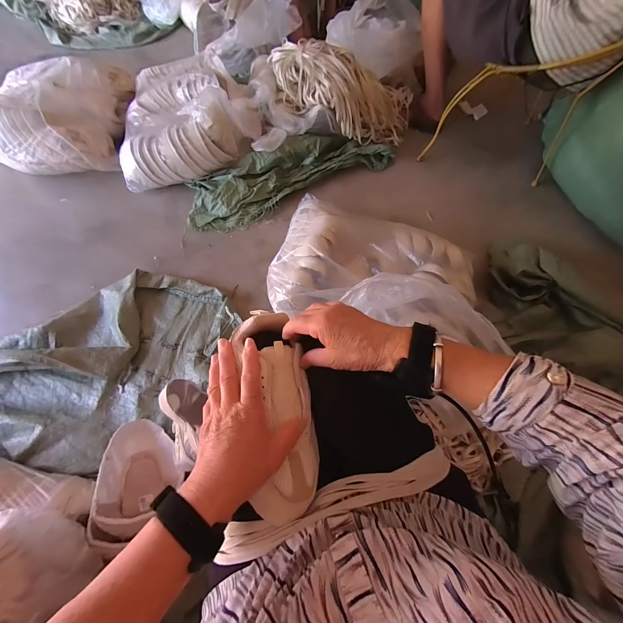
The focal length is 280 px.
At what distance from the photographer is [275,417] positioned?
1.043 ft

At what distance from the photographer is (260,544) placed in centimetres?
29.6

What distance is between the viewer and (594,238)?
1098 mm

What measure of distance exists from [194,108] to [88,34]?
113.1 centimetres

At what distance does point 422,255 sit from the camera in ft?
2.332

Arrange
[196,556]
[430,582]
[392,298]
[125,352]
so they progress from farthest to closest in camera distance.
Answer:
[125,352], [392,298], [196,556], [430,582]

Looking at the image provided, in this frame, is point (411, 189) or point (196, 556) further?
point (411, 189)

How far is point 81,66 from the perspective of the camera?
3.129 feet

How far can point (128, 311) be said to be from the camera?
30.41 inches

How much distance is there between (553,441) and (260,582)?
29.6 cm

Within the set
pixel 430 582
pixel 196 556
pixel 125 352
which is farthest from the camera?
pixel 125 352

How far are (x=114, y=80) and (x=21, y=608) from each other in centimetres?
139.1

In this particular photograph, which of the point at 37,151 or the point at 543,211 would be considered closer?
the point at 37,151

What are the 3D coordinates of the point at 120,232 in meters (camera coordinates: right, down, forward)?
(-0.634, -0.263, 0.935)

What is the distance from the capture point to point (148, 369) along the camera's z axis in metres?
0.734

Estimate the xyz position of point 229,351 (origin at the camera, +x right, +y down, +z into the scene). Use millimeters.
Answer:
(-100, 49, 342)

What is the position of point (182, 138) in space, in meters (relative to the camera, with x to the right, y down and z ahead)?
(-0.396, -0.531, 0.870)

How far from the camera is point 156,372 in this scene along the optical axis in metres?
0.734

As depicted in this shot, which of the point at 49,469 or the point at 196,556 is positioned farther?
the point at 49,469

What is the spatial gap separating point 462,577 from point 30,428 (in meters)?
0.886

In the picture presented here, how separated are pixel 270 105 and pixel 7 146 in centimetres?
81.7

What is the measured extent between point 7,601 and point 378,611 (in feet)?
1.599

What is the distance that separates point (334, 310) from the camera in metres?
0.307
